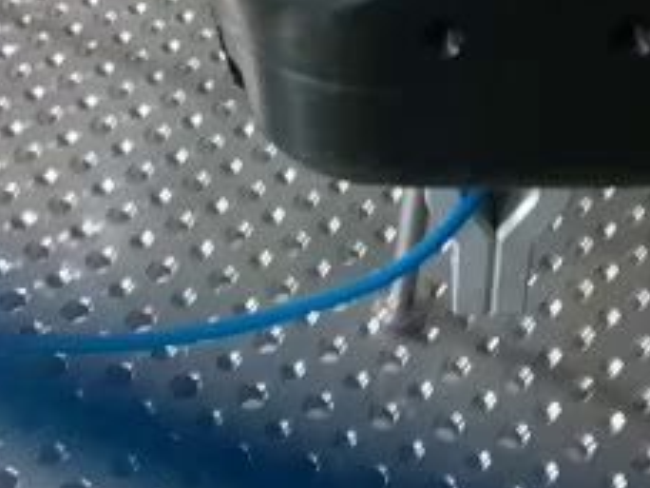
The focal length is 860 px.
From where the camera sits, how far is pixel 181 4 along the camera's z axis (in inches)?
15.01

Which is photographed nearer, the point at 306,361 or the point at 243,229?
the point at 306,361

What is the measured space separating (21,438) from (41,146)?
116 millimetres

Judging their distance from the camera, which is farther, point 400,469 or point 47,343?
point 47,343

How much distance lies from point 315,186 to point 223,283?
53 mm

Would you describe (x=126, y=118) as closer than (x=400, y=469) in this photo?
No

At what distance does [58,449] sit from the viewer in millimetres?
251

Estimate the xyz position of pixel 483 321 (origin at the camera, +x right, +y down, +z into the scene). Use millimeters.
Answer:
(51, 25, 279)

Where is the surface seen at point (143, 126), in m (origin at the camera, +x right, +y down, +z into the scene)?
(-0.067, -0.043, 0.332)

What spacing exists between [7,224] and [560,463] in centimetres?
19.4

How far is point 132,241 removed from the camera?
29.8 cm

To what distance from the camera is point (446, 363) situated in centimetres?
26.8

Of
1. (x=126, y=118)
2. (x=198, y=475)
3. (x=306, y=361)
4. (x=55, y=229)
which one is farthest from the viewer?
(x=126, y=118)

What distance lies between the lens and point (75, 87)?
348 millimetres

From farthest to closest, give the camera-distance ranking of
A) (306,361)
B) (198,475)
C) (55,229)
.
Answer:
(55,229) → (306,361) → (198,475)

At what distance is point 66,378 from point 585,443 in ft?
0.505

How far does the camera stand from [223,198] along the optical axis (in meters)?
0.311

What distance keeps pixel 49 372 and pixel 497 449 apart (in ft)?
0.437

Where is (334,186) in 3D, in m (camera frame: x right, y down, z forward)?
(0.004, -0.021, 0.318)

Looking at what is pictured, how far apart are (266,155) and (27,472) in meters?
0.138

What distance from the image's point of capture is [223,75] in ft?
1.158

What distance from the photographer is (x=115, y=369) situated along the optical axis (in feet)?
0.875

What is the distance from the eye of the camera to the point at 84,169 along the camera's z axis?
0.319 metres
